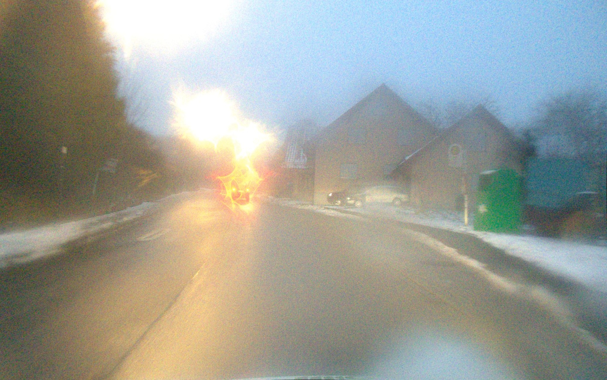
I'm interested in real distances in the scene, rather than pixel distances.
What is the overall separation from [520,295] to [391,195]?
2839cm

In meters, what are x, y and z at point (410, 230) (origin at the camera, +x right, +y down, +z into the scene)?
(3.78, 1.53, 18.92)

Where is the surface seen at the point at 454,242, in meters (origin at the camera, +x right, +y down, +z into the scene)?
(3.97, 1.44, 13.88)

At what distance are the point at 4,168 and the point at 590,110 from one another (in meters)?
21.5

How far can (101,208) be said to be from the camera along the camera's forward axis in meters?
22.7

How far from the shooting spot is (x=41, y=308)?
6.45 m

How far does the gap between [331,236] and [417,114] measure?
2631 cm

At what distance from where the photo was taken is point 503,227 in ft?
54.3

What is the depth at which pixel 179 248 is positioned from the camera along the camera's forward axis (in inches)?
493

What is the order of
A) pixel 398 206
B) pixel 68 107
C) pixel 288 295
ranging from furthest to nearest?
pixel 398 206 > pixel 68 107 > pixel 288 295

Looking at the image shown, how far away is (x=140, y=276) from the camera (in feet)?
28.8

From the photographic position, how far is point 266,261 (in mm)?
10714

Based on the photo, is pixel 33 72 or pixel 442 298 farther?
pixel 33 72

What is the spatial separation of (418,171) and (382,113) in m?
8.07

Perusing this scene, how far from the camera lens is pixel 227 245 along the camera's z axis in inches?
522

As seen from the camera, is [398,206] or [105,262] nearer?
[105,262]

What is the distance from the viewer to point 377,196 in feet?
118

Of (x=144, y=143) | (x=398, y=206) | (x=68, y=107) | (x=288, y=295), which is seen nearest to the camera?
(x=288, y=295)

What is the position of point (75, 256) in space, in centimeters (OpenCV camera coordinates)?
(-497, 141, 1089)

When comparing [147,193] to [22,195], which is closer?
[22,195]

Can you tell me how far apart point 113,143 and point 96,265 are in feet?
43.6

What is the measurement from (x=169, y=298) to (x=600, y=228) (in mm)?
12403

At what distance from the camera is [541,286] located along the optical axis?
25.8 feet
